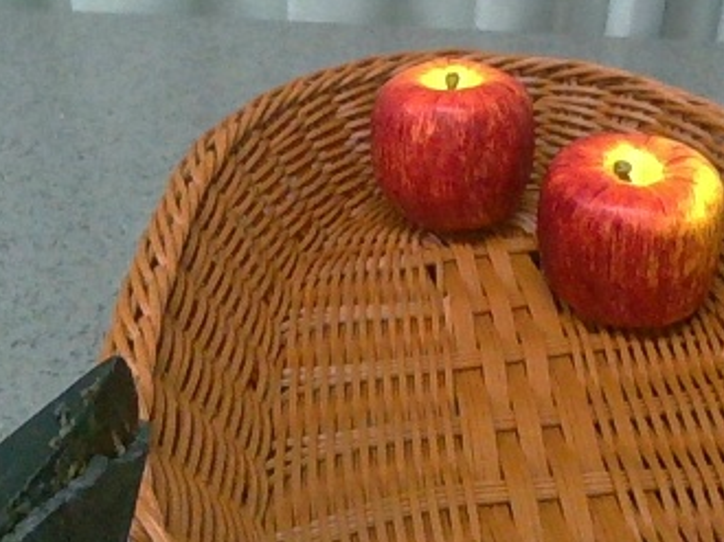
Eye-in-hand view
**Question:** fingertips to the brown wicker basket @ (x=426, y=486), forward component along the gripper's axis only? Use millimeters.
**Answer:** about 106 millimetres

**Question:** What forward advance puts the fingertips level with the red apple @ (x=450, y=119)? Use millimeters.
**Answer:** about 229 millimetres

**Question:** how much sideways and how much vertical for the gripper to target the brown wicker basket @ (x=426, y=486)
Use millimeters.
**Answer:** left: 4 millimetres and down: 141 millimetres

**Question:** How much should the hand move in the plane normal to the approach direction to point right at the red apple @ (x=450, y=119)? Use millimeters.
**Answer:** right: 7 millimetres and down: 78 millimetres

